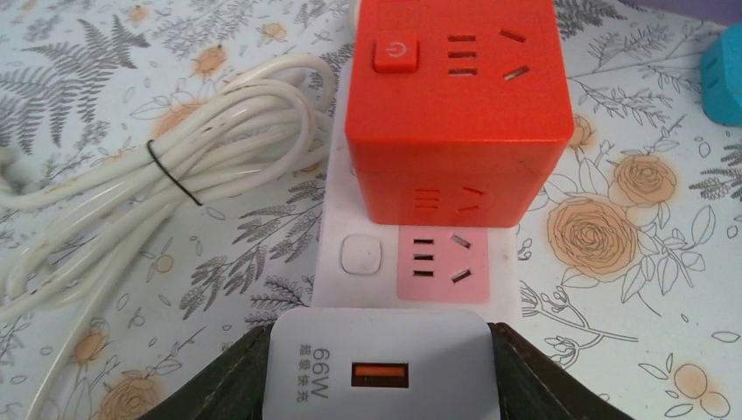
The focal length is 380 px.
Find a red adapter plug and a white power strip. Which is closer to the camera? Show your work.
Red adapter plug: pixel (459, 126), depth ≈ 9.8 cm
White power strip: pixel (390, 266), depth ≈ 14.6 cm
Compare the depths: 9.8 < 14.6
Closer: red adapter plug
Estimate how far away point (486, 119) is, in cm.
9.7
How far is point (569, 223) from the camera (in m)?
0.176
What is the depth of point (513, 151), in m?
0.098
